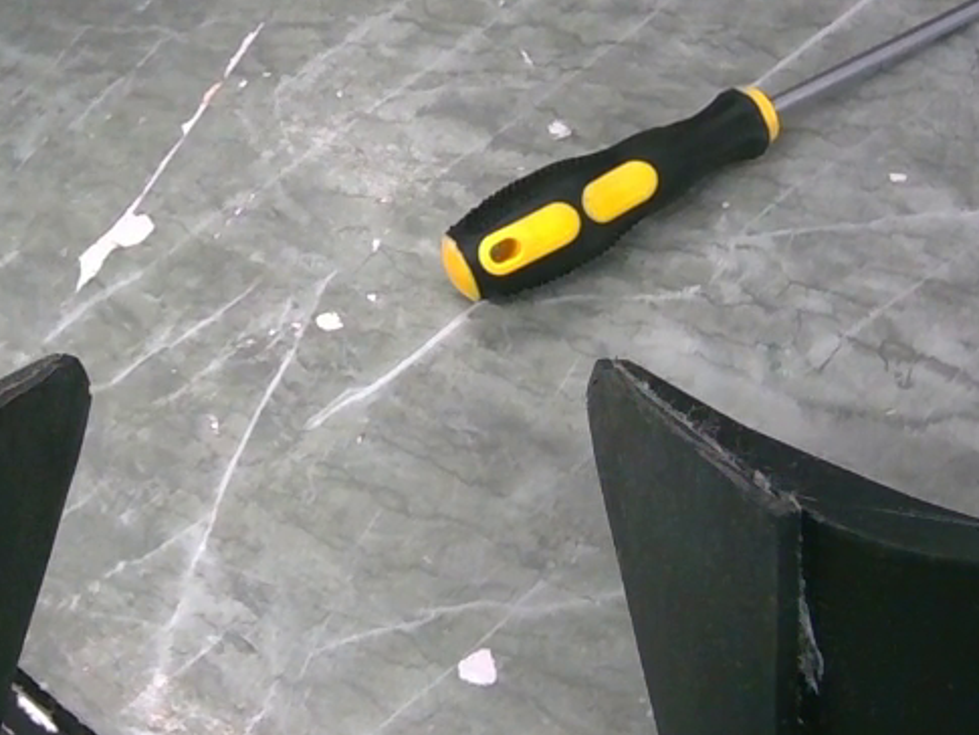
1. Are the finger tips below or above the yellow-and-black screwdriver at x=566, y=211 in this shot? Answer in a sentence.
In the shot, the finger tips are below the yellow-and-black screwdriver at x=566, y=211.
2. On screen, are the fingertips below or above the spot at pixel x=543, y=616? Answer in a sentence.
In the photo, the fingertips are above the spot at pixel x=543, y=616.
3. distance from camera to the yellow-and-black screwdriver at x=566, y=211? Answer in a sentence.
From where the picture was taken, the yellow-and-black screwdriver at x=566, y=211 is about 9.4 inches away.
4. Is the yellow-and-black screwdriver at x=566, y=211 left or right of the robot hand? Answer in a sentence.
To bring the tool in line with the yellow-and-black screwdriver at x=566, y=211, nudge it right.
